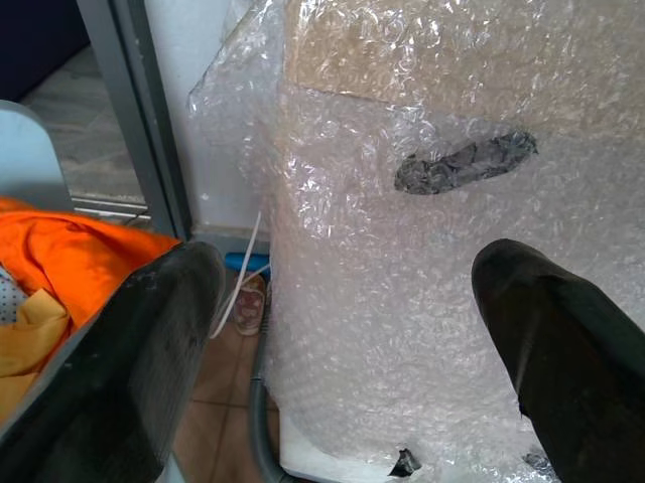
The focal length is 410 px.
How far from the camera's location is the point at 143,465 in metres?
0.064

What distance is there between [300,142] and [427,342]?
0.127 m

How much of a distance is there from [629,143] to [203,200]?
912mm

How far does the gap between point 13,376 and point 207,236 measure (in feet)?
2.374

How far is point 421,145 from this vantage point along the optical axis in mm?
161

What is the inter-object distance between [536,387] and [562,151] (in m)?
0.111

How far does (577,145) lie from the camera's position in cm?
15.2

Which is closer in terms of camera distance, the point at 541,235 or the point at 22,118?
the point at 541,235

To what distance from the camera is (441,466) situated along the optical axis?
0.959 feet

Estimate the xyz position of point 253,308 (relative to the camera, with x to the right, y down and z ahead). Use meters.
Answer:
(-0.178, 0.165, 1.008)

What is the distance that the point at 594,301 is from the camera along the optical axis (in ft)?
0.223

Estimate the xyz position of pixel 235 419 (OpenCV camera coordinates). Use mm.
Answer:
(-195, 383, 878)

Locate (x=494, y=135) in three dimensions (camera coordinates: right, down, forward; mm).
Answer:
(63, -40, 153)

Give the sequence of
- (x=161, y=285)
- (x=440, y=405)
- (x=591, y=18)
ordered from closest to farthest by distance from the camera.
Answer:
(x=161, y=285) → (x=591, y=18) → (x=440, y=405)

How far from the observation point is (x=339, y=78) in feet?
0.510

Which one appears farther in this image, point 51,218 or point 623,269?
point 51,218

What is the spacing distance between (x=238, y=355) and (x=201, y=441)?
0.193 metres

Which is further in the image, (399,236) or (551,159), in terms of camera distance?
(399,236)

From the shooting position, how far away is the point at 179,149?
2.882 feet

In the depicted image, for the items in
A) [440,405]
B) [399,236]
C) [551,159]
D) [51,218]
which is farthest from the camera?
[51,218]

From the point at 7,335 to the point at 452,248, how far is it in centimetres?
32.9

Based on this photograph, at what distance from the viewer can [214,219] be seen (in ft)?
3.290

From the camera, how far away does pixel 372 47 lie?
14.7cm
